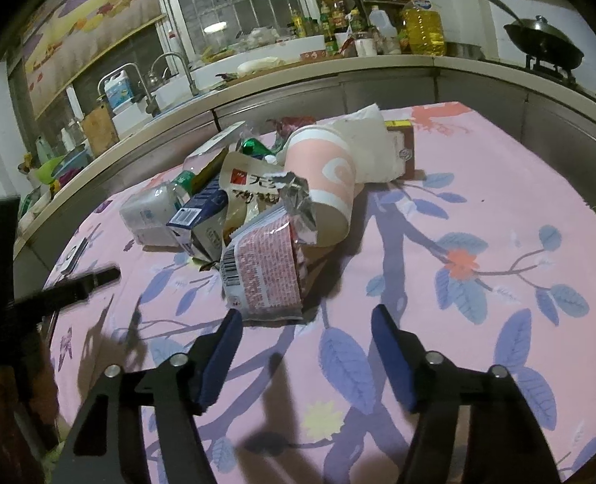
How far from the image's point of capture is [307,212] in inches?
5.55

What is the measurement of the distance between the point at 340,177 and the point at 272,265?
88 millimetres

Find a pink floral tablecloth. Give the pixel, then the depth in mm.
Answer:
[481,204], 180 mm

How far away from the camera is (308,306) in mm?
159

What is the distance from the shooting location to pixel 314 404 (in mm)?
111

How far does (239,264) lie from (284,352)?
0.200 feet

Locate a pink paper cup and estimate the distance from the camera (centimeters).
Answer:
[323, 180], 17.0 centimeters

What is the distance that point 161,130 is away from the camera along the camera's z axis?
588 millimetres

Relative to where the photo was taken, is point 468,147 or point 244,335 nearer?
point 244,335

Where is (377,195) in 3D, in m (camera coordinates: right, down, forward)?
(0.078, -0.046, 0.226)

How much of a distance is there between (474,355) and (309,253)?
0.136 metres

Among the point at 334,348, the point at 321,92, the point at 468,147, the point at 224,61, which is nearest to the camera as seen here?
the point at 334,348

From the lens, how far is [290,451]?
0.092 m

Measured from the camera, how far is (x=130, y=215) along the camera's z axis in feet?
0.781

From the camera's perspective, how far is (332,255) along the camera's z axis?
7.32 inches

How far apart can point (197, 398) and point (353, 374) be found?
90 mm

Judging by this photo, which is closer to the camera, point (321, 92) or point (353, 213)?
point (353, 213)

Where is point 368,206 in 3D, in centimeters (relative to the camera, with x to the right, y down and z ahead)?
(6.6, -3.4, 21.8)

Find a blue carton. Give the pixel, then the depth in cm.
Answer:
(202, 212), 18.5 cm

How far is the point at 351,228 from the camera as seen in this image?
20.3 cm

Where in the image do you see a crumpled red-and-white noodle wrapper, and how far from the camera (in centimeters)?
(261,273), 13.8 centimeters

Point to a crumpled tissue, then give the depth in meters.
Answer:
[371, 149], 0.210 meters

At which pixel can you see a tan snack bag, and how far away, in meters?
(249,184), 0.185 meters
